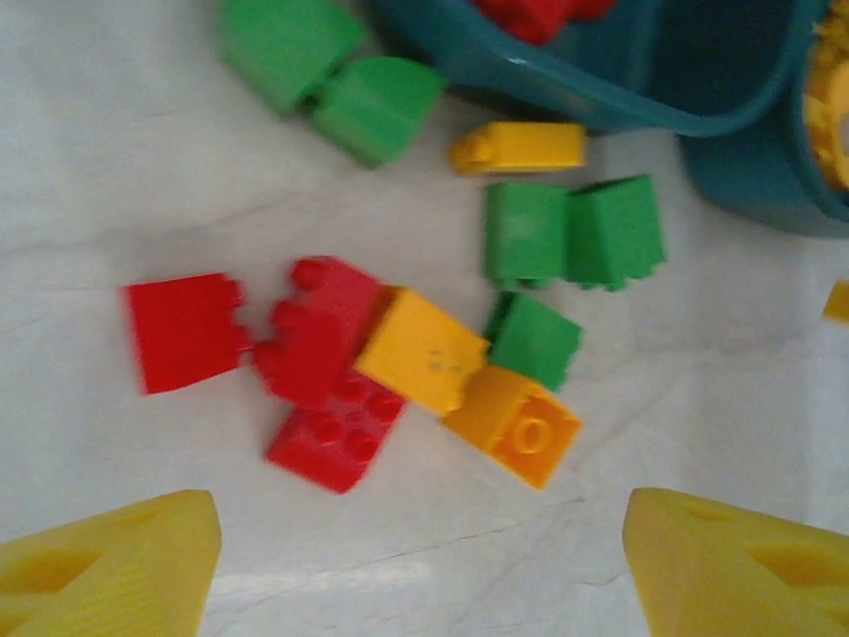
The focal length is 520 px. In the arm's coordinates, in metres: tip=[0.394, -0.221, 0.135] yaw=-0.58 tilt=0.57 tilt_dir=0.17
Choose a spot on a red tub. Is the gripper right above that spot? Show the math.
Red tub: at (637, 80)
Spot straight below the gripper: (310, 414)
Gap right in the image ~ 0.158 m
Gap up in the image ~ 0.132 m
Image right, in the arm's axes = (cos(yaw), sin(yaw)) = (cos(-0.58), sin(-0.58)) = (0.836, -0.548)
Image up, in the arm's axes = (-sin(yaw), cos(yaw)) = (0.548, 0.836)
Move = gap right * image right + gap up * image up = 0.158 * (0.836, -0.548) + 0.132 * (0.548, 0.836) = (0.204, 0.024) m
New position = tip + move = (0.394, -0.221) + (0.204, 0.024) = (0.598, -0.197) m
Length of the move = sqrt(0.204**2 + 0.024**2) = 0.205 m
Lined up (within 0.02 m)? 0.205 >= 0.02, so no
